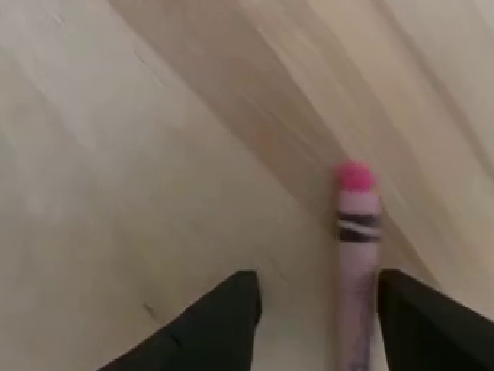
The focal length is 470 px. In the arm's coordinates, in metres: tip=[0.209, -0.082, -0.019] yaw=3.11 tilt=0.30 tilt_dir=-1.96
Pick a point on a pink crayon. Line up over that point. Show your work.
Pink crayon: pixel (359, 201)
Where the gripper would land: (322, 284)
Gap right in the image ≈ 0.005 m
Gap up in the image ≈ 0.020 m
Image right, in the arm's axes = (cos(yaw), sin(yaw)) = (cos(3.11), sin(3.11)) = (-1.000, 0.032)
Image up, in the arm's axes = (-sin(yaw), cos(yaw)) = (-0.032, -1.000)
Move = gap right × image right + gap up × image up = 0.005 × (-1.000, 0.032) + 0.020 × (-0.032, -1.000) = (-0.006, -0.020) m
New position = tip + move = (0.209, -0.082) + (-0.006, -0.020) = (0.203, -0.102) m
Length of the move = √((-0.006)² + (-0.020)²) = 0.021 m
Lined up before the move (within 0.02 m)? 0.021 ≥ 0.02, so no
